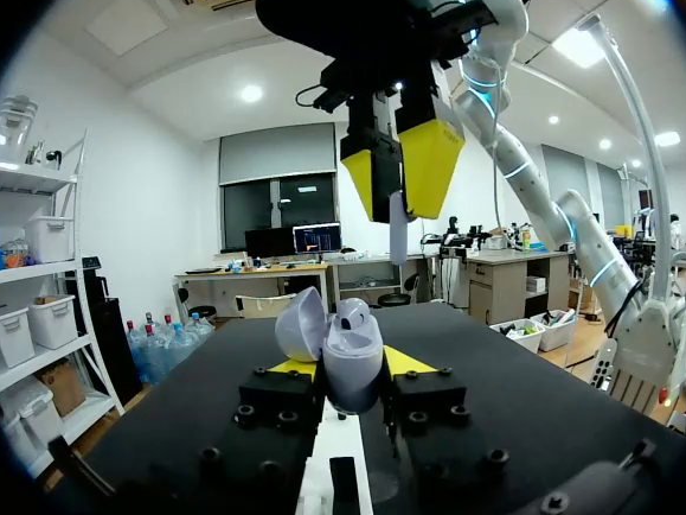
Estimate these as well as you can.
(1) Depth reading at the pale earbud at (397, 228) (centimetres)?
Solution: about 10.0 cm
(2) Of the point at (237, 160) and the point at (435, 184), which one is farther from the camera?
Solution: the point at (237, 160)
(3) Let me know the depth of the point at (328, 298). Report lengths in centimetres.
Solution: about 259.7 cm
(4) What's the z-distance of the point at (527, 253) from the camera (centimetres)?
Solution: about 171.1 cm
